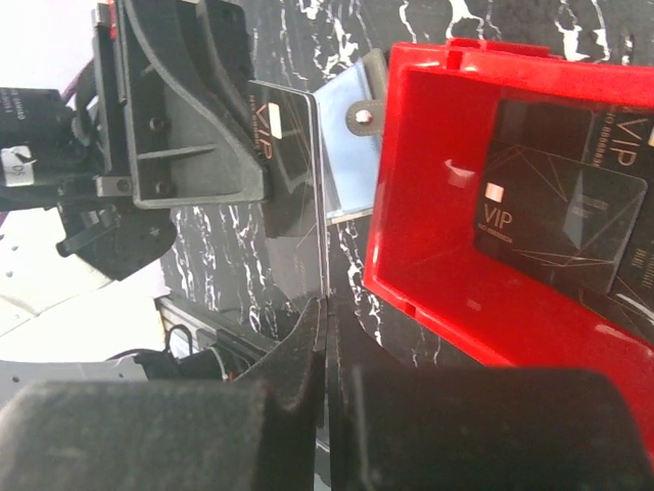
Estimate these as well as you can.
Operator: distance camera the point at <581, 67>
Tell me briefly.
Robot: It's about 13.1 cm away.
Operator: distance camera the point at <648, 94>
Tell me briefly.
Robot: It's about 11.9 cm away.
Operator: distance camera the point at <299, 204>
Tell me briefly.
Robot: It's about 15.9 cm away.
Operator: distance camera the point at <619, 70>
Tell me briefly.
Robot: It's about 12.4 cm away.
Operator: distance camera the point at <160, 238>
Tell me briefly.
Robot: It's about 33.6 cm away.
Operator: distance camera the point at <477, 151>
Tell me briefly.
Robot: It's about 23.7 cm away.
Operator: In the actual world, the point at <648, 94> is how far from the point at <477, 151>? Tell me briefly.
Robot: About 11.9 cm.
